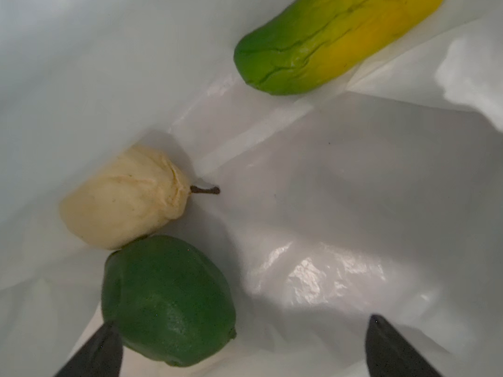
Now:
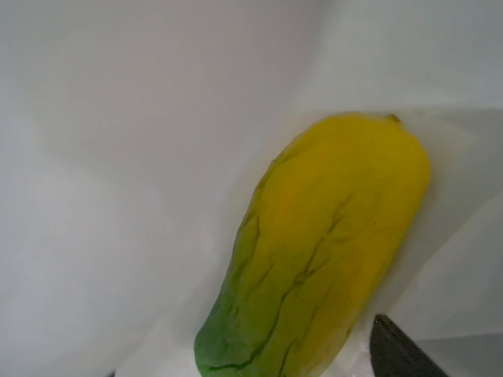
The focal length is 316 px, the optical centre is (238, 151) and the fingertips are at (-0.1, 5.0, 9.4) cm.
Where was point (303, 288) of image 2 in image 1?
[351, 14]
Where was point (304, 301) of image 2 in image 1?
[347, 22]
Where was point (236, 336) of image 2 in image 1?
[290, 31]
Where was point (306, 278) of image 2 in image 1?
[356, 9]
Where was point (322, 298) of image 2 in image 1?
[356, 25]
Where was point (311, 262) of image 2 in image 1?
[365, 1]
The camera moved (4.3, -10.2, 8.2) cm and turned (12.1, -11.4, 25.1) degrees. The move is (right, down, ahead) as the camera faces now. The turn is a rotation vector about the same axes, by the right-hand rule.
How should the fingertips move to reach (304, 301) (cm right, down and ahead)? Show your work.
Same point in image 1: (347, 22)
Lens distortion: small, but non-square pixels can throw off triangulation
Estimated depth: about 10.8 cm
Right of the camera: about 2.3 cm
Down from the camera: about 4.8 cm
From the fingertips = (right, down, depth) - fingertips = (2.3, 4.8, 10.8) - (-0.1, 5.0, 9.4) = (2.4, -0.2, 1.4) cm
Between the fingers? maybe
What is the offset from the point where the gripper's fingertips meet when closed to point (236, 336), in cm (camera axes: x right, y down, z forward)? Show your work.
Same point in image 1: (290, 31)
Lens distortion: small, but non-square pixels can throw off triangulation
Estimated depth: about 12.0 cm
Right of the camera: about -0.1 cm
Down from the camera: about 6.6 cm
From the fingertips = (right, down, depth) - fingertips = (-0.1, 6.6, 12.0) - (-0.1, 5.0, 9.4) = (0.0, 1.6, 2.6) cm
Between the fingers? no
